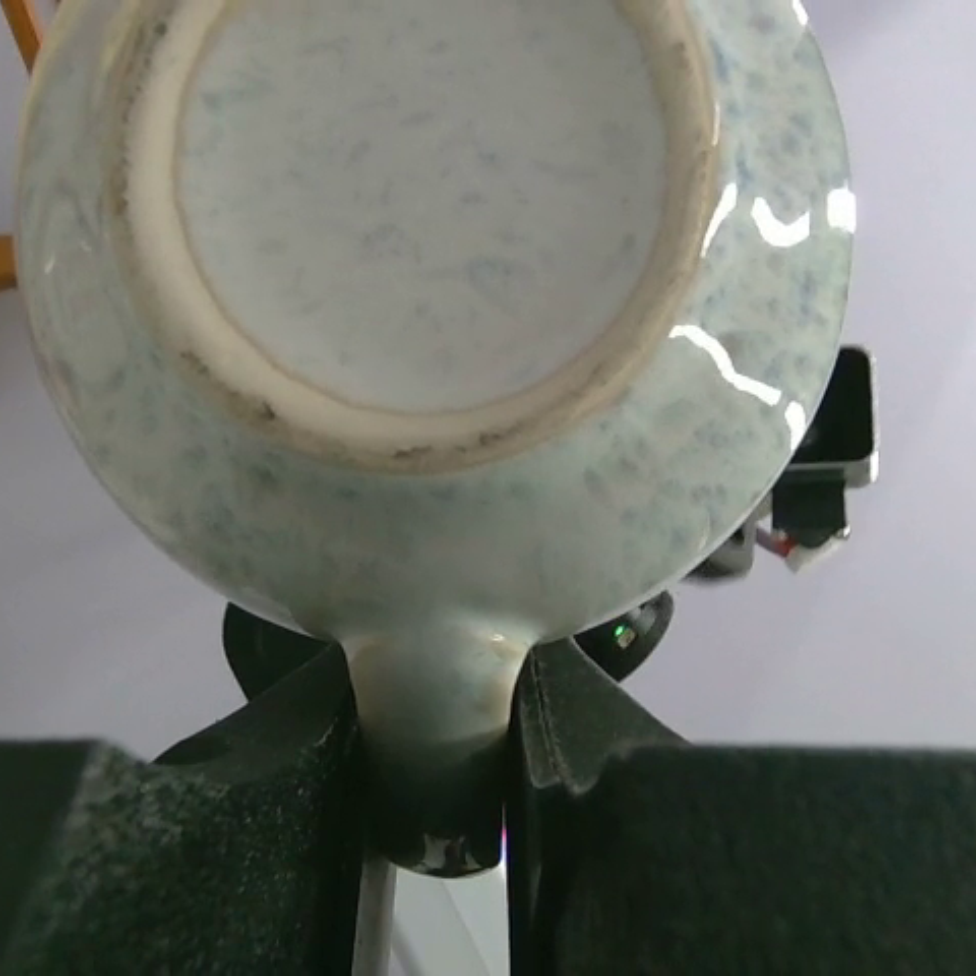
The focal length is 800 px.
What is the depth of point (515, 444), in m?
0.084
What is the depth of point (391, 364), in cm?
8.5
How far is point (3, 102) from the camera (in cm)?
48.1
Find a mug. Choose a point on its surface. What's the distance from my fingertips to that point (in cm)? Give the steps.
Where the fingertips would meet: pixel (458, 598), depth ≈ 14.9 cm
Mug: pixel (438, 306), depth ≈ 8.7 cm
Ahead = object depth - fingertip depth = 8.7 - 14.9 = -6.2 cm
Right of the fingertips ≈ 0.1 cm
Down from the fingertips ≈ -3.9 cm
Straight-line distance = √(ahead² + right² + down²) = √((-6.2)² + 0.1² + (-3.9)²) = 7.3 cm
